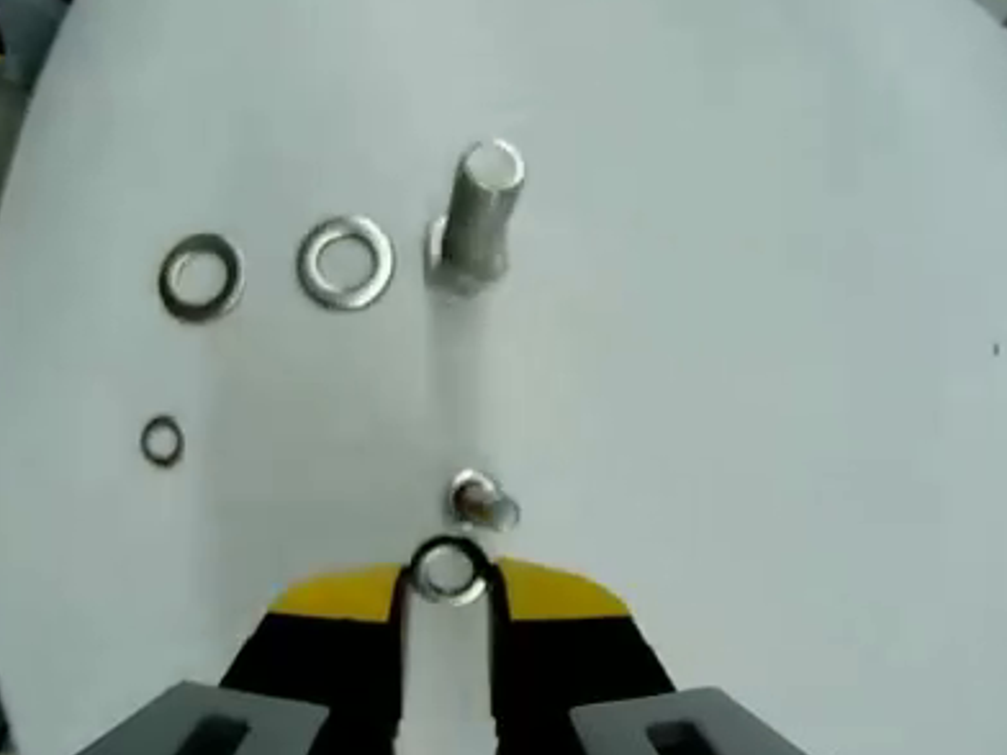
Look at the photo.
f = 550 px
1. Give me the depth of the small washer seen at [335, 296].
19.5cm or so.
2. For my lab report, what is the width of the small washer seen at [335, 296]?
I'd say 3.5cm.
